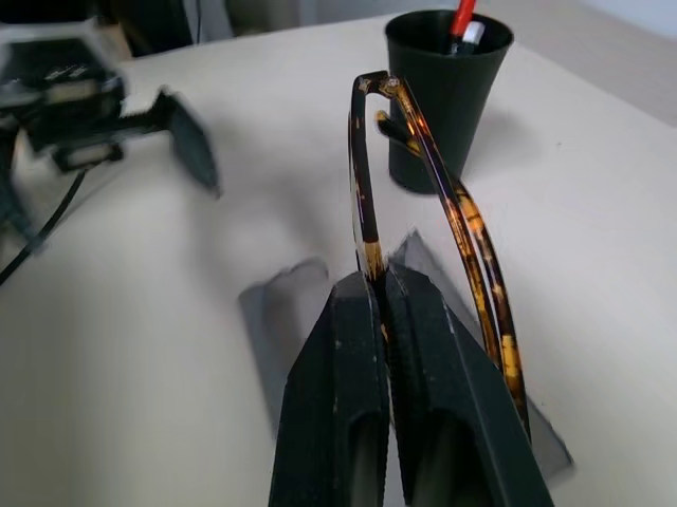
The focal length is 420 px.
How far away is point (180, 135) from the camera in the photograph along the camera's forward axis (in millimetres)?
211

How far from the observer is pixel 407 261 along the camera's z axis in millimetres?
265

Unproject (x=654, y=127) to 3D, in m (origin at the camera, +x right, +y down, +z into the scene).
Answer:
(0.291, -0.114, 0.378)

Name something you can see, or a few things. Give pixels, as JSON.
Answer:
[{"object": "glasses", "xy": [454, 216]}]

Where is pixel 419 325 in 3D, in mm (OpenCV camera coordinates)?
(14, 12, 69)

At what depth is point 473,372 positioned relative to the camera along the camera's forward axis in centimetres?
6.3

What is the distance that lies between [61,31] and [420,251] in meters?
0.227

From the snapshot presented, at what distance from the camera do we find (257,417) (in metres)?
0.214

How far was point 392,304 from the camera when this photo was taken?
7.9 cm

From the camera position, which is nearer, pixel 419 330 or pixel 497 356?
pixel 419 330

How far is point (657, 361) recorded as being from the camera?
0.222 metres

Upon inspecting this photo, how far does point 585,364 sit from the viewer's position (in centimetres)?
22.3

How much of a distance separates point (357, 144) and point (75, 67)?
174 millimetres

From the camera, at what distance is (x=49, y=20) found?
0.198 metres

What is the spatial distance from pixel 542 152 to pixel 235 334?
290 millimetres

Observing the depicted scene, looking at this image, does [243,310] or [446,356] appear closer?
[446,356]

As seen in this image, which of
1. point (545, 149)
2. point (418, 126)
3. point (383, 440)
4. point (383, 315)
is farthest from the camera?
point (545, 149)

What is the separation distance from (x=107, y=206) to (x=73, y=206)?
0.094 ft
